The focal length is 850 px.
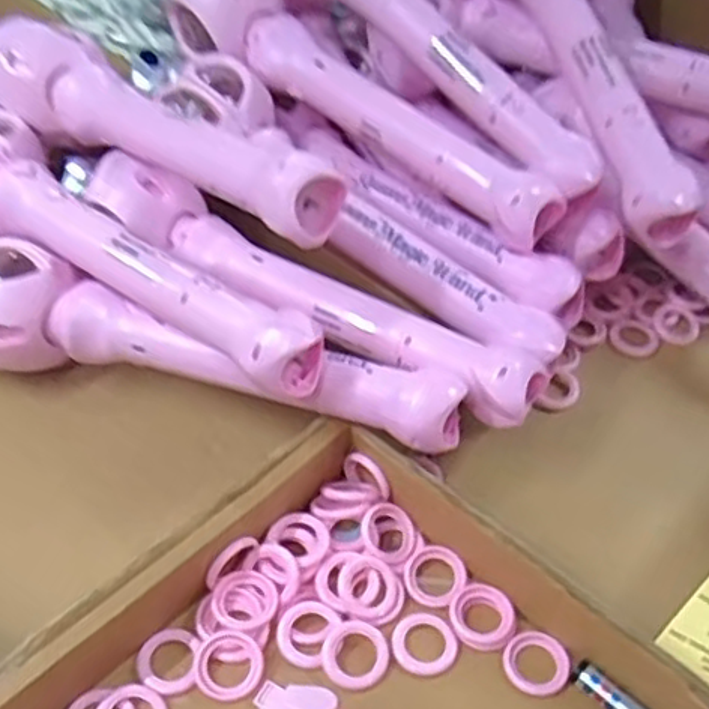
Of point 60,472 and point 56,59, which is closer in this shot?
point 60,472

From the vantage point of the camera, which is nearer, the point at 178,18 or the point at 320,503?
the point at 320,503

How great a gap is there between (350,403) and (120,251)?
0.169 m

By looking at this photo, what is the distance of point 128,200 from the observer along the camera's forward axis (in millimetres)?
584

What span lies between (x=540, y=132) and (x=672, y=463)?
247mm

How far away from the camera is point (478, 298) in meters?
0.555

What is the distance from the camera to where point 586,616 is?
0.447m

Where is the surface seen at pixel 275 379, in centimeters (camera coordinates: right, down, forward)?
(-4.4, 1.5, 47.7)

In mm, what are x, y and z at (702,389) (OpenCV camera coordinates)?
(260, 27, 630)

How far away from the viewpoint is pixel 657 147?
563mm

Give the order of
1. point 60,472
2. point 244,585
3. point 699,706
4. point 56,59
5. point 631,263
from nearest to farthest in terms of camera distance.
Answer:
point 699,706
point 244,585
point 60,472
point 56,59
point 631,263

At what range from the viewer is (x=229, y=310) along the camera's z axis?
19.56 inches

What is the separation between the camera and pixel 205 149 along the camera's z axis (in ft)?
1.701

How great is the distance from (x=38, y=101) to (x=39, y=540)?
0.308 metres

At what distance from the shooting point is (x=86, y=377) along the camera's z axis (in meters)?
0.586

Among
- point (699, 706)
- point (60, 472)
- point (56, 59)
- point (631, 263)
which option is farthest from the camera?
point (631, 263)

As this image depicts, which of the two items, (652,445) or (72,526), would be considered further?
(652,445)

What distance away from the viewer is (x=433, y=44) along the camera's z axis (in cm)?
61.9

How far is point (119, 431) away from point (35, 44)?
0.285 metres

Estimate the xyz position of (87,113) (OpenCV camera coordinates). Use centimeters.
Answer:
(-17.8, -15.9, 59.4)

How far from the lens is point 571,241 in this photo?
1.970ft

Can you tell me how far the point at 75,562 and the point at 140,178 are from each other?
0.836ft

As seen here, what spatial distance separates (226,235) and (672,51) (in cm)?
34.5
